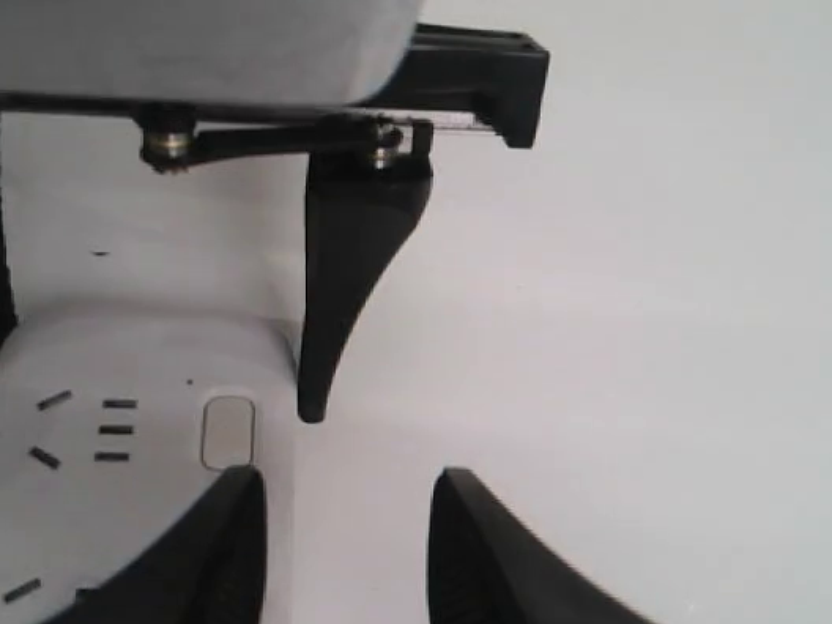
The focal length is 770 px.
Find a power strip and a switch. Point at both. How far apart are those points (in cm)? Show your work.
Power strip: at (104, 505), depth ~ 17.1 cm
Switch: at (227, 434), depth ~ 18.1 cm
Difference across the image ~ 2.9 cm
Depth difference = 18.1 - 17.1 = 1.0 cm
Distance = sqrt(difference across the image**2 + depth difference**2) = sqrt(2.9**2 + 1.0**2) = 3.1 cm
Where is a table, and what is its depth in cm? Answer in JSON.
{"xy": [656, 315], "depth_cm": 24.0}
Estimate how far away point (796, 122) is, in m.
0.281
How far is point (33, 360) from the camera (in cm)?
18.2
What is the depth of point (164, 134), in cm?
13.3
